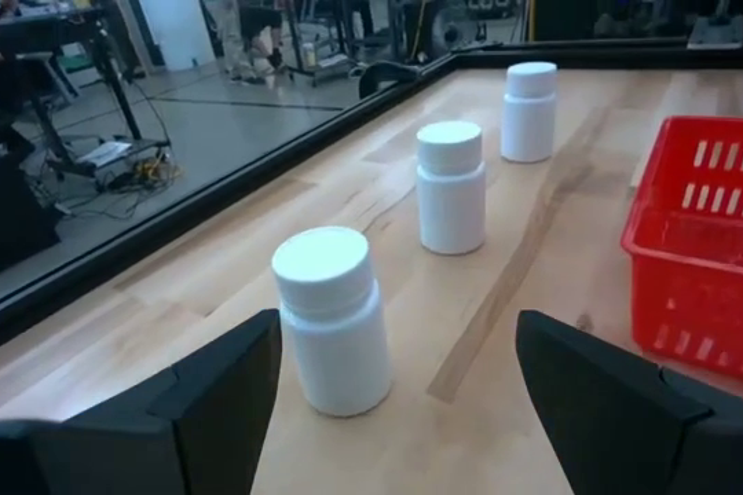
(1) Going straight to the cap at (449, 139) from the bottle at (321, 261), does the wrist move toward the image's right or left side? Format: JSON
Solution: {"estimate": "right"}
(2) If a person looks straight into the lens, is the bottle at (321, 261) on their right side relative to the cap at (449, 139)? Format: JSON
Solution: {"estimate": "yes"}
